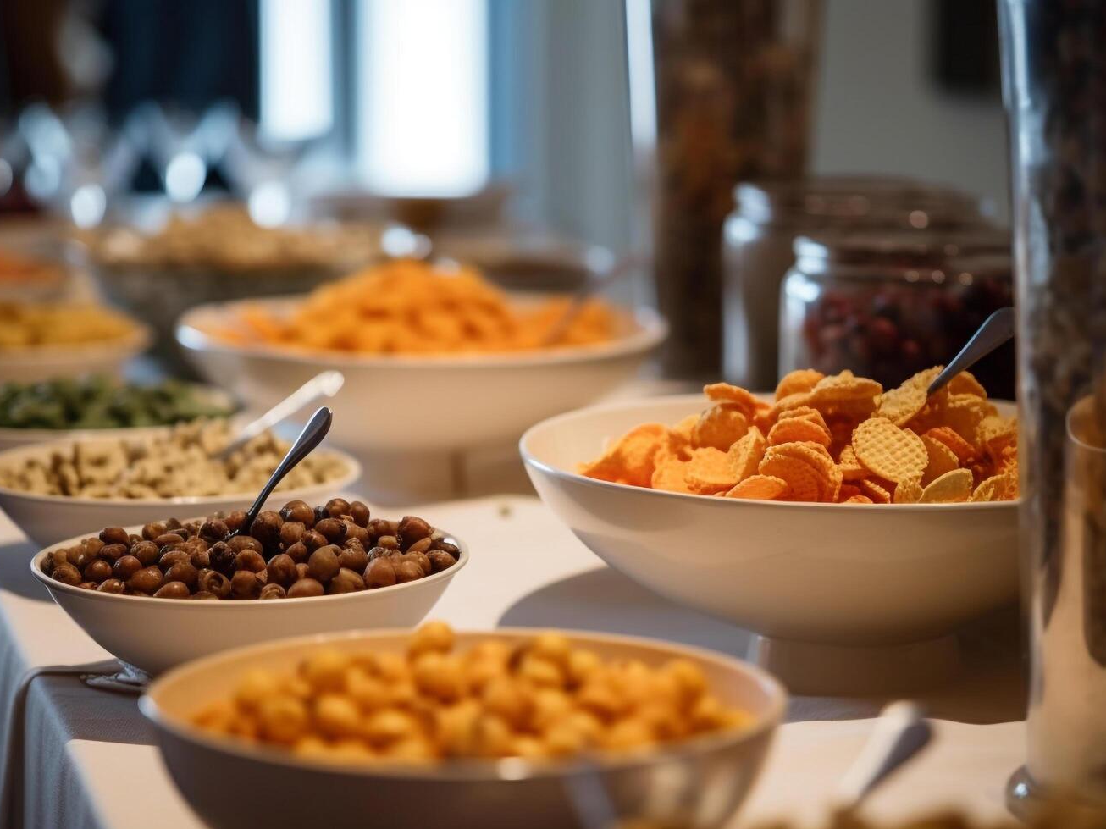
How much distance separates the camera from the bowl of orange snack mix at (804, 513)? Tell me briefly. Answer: 107 centimeters or so.
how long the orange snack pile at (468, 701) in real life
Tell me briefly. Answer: It measures roughly 20 centimeters.
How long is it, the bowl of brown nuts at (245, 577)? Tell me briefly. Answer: I'd put the bowl of brown nuts at (245, 577) at 18 centimeters.
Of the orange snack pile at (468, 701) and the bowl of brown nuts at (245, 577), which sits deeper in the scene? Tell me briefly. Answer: Probably the bowl of brown nuts.
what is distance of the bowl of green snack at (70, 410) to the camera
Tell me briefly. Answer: Estimated at 157 centimeters.
